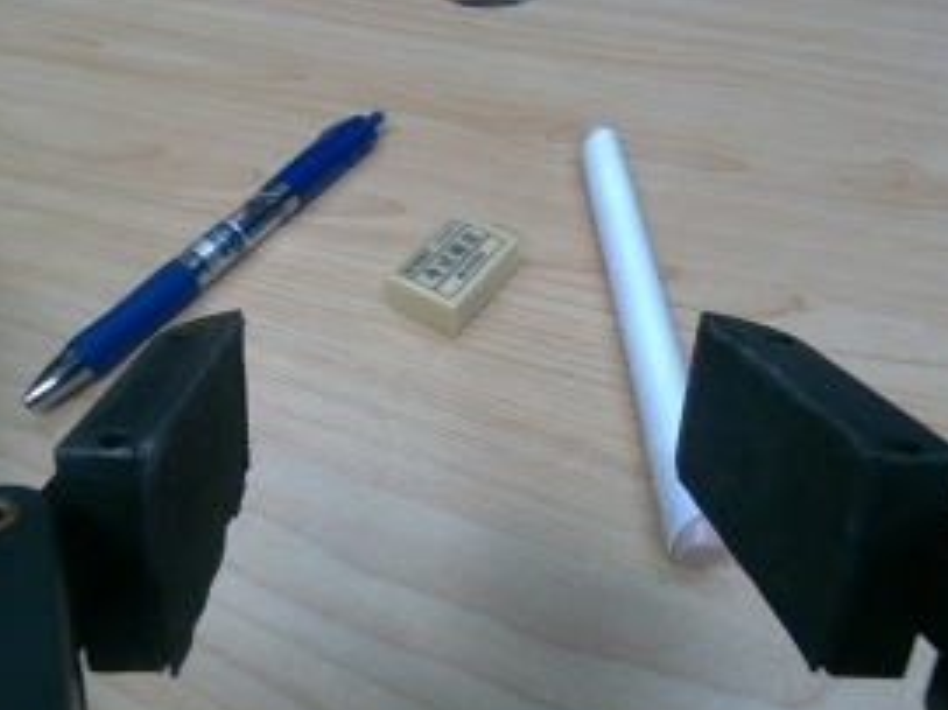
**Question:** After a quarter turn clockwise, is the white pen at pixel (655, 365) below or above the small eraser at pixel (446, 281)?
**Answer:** Below.

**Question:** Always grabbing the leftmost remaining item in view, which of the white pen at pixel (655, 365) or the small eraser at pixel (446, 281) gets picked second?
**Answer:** The white pen.

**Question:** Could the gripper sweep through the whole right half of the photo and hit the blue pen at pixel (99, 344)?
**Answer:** No.

